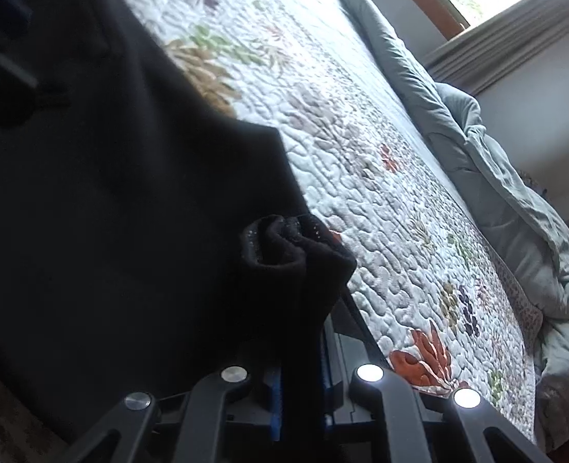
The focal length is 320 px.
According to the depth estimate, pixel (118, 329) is 120 mm from the camera.
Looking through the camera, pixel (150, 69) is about 181 mm away.
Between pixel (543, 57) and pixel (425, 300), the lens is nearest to pixel (425, 300).
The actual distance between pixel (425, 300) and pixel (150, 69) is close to 347 mm.
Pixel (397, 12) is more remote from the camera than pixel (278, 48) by 1187 mm.
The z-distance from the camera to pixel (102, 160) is 145 mm.
